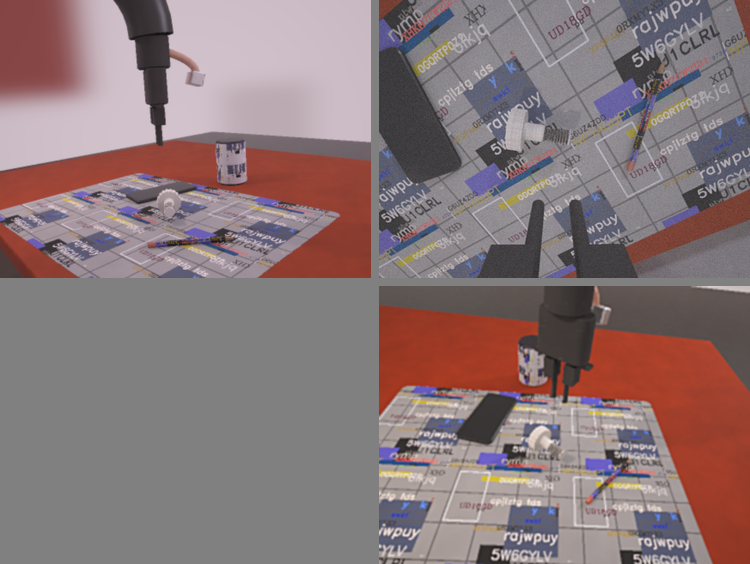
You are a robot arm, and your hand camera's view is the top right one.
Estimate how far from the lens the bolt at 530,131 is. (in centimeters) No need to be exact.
approximately 22 cm
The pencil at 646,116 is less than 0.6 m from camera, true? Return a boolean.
true
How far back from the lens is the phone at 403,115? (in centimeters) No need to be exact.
approximately 23 cm
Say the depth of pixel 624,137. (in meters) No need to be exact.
approximately 0.26 m
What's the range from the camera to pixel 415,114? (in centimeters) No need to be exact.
approximately 23 cm
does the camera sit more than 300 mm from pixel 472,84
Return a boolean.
false
